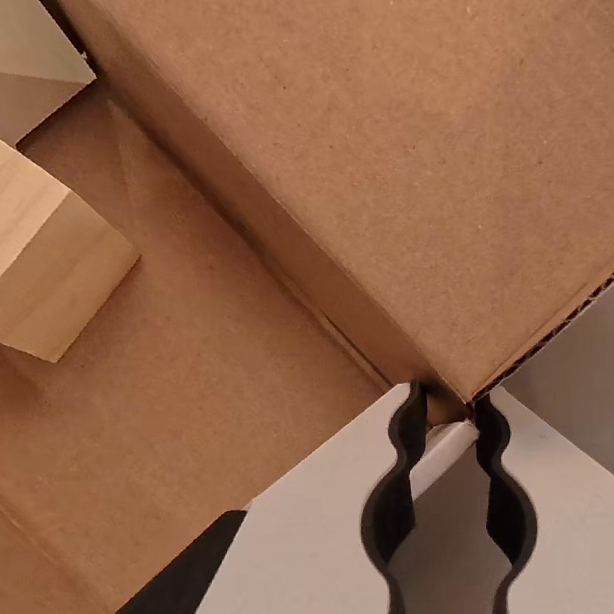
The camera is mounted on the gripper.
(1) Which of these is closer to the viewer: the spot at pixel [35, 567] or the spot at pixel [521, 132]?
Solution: The spot at pixel [521, 132].
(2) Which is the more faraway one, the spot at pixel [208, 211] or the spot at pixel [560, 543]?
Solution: The spot at pixel [208, 211].
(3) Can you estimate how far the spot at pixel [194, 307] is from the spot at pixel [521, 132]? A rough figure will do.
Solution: Around 0.10 m.
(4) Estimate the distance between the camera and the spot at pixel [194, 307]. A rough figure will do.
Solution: Around 0.19 m.
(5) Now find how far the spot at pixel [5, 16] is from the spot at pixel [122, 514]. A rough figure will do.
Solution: Around 0.12 m.
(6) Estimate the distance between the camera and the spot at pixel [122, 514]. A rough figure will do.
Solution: Around 0.18 m.
